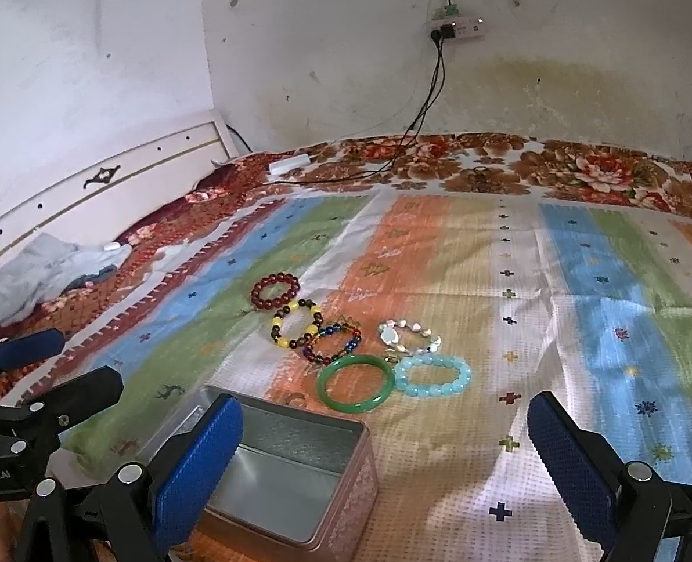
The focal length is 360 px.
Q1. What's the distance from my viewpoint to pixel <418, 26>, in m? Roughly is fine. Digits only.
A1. 0.91

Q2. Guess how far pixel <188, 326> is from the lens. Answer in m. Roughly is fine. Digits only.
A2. 0.46

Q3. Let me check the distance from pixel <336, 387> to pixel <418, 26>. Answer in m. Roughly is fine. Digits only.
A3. 1.10

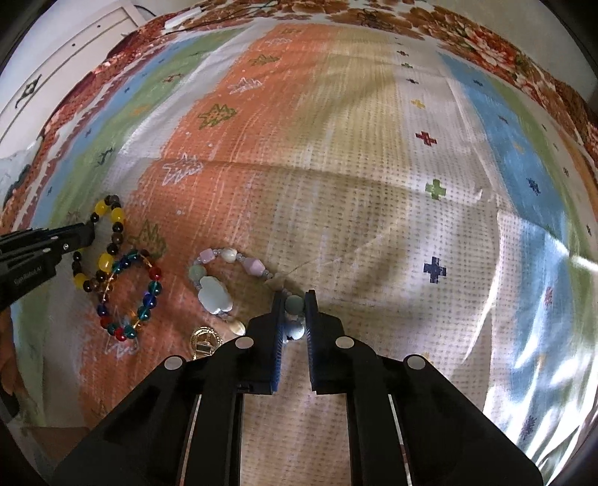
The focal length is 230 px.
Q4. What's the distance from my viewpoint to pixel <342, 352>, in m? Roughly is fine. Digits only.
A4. 0.07

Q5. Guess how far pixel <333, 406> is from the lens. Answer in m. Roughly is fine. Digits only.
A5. 0.10

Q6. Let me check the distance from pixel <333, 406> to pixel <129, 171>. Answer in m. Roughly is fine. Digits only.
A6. 0.25

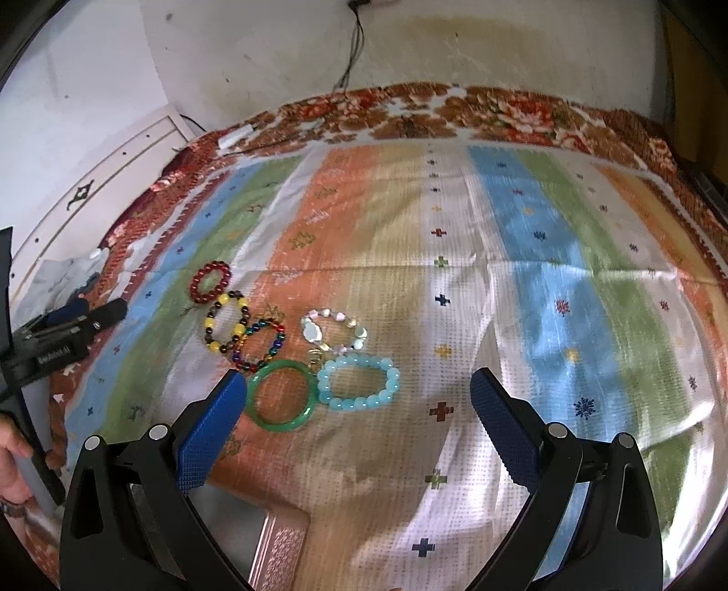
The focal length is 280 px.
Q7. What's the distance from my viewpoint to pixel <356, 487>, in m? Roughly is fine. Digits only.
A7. 0.18

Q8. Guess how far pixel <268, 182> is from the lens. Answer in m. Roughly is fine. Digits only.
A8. 0.55

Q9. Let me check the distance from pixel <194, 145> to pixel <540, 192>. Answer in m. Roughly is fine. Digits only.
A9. 1.17

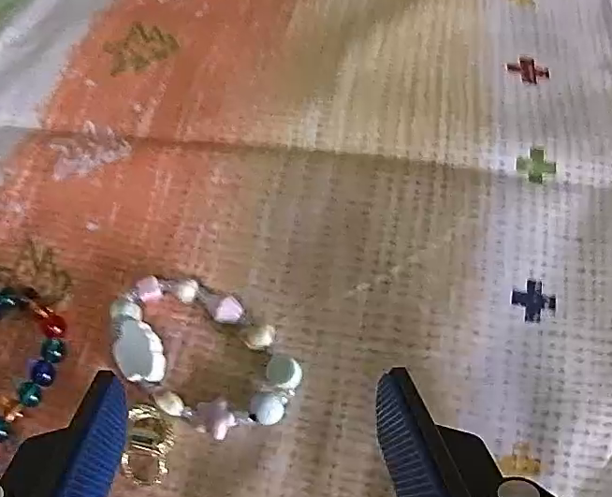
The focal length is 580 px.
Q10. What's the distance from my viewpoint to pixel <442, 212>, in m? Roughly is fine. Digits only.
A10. 0.21

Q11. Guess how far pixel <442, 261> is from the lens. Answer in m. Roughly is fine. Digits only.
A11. 0.20

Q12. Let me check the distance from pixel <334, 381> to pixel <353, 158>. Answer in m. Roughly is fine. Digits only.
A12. 0.09

